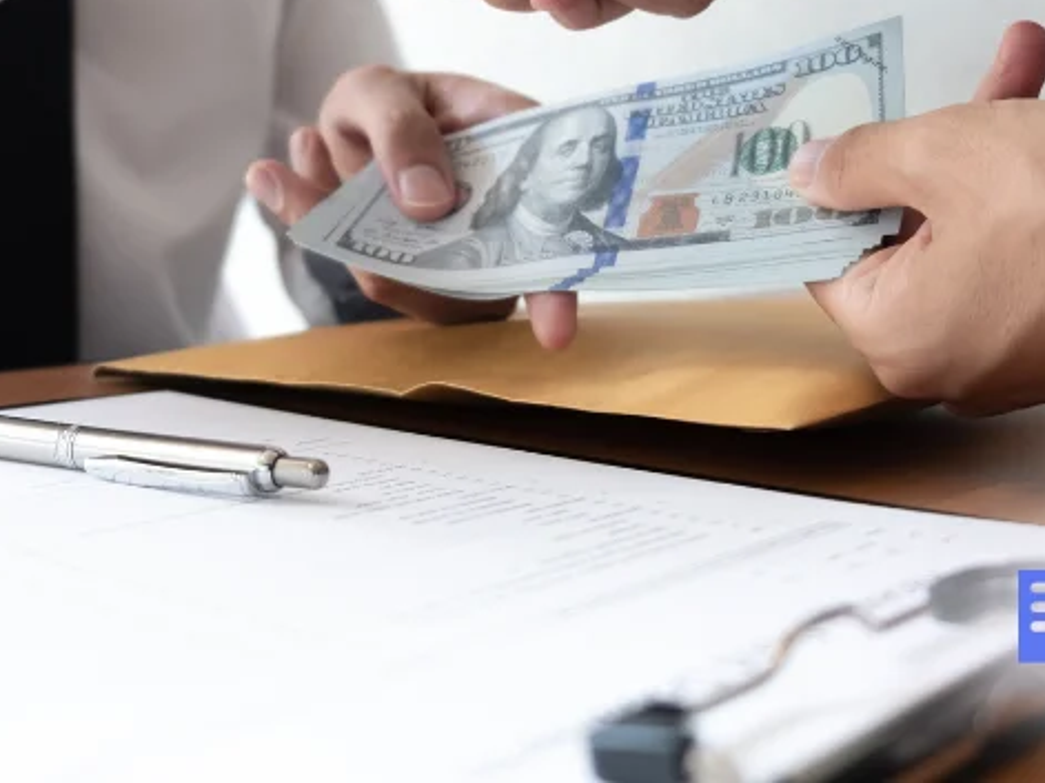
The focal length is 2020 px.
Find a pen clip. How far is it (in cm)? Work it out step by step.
Pixel: (169, 478)
Endpoints: (80, 464), (262, 493)
Size in pixels = sqrt((262 - 80)^2 + (493 - 464)^2) = 184 px
True size ≈ 4.1 cm
Distance from the camera = focal length * true size / size in pixels = 2020 * 4.1 / 184 = 45.0 cm
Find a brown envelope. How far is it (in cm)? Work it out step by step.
Pixel: (580, 378)
Endpoints: (107, 364), (893, 398)
Size in pixels = sqrt((893 - 107)^2 + (398 - 364)^2) = 787 px
True size ≈ 22.1 cm
Distance from the camera = focal length * true size / size in pixels = 2020 * 22.1 / 787 = 56.7 cm
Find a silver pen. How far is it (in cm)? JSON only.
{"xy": [107, 453], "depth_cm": 46.1}
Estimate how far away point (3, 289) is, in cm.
78.2
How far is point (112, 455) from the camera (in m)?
0.460
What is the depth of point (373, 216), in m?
0.665
